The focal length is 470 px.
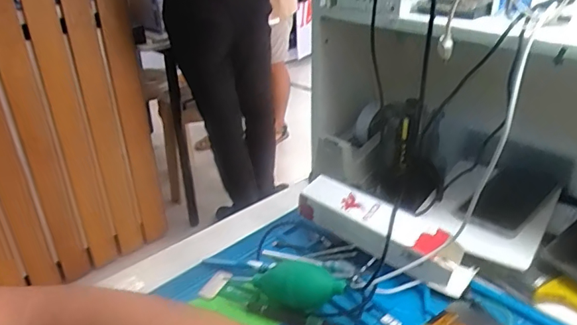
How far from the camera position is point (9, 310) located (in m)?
0.330

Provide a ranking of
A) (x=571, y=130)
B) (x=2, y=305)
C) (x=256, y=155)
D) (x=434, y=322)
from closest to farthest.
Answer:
(x=2, y=305), (x=434, y=322), (x=571, y=130), (x=256, y=155)

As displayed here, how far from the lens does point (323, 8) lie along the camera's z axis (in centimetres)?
61.2

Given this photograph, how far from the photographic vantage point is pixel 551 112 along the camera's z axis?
25.21 inches

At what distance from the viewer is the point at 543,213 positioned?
1.977 feet

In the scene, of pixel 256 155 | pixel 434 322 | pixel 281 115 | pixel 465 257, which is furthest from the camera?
pixel 281 115

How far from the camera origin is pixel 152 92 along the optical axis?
7.433 feet

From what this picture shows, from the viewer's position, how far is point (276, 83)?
2.216 m

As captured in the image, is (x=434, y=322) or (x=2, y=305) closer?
(x=2, y=305)

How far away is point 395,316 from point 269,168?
1.349 metres

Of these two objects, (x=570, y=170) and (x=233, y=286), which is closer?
(x=233, y=286)

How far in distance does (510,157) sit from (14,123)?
1654mm

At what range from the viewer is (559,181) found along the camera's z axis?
2.150 ft

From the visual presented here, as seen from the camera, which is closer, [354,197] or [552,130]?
[354,197]

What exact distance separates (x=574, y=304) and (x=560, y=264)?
0.044 metres

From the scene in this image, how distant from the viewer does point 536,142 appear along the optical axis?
659 mm

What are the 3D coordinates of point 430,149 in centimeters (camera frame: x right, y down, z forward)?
(19.7, -1.8, 65.8)

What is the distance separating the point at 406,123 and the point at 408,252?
0.179m

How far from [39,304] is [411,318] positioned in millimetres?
349

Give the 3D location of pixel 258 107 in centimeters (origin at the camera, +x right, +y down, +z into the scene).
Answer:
(-10.3, -18.6, 161.2)

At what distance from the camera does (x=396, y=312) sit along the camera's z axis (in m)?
0.500

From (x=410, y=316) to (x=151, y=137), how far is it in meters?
2.477

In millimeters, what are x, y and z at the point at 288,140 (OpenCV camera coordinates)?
(2, -125, 2746)
